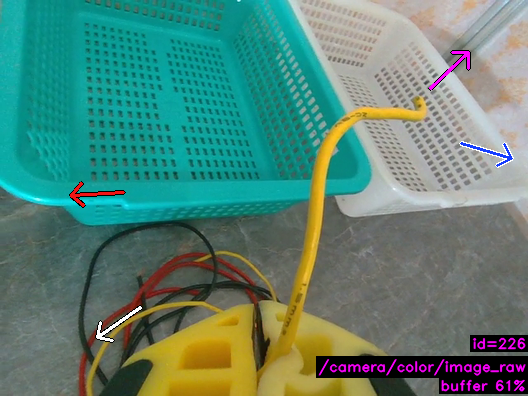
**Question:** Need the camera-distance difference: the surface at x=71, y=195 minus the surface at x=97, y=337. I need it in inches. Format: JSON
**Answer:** {"value_in": -2.5}

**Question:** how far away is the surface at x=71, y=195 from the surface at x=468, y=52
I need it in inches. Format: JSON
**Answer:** {"value_in": 29.7}

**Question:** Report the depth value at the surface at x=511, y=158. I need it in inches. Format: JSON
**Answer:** {"value_in": 16.1}

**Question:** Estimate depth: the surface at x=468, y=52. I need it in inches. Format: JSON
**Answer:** {"value_in": 25.2}

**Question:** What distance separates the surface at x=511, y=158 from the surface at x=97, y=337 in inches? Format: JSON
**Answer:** {"value_in": 19.5}

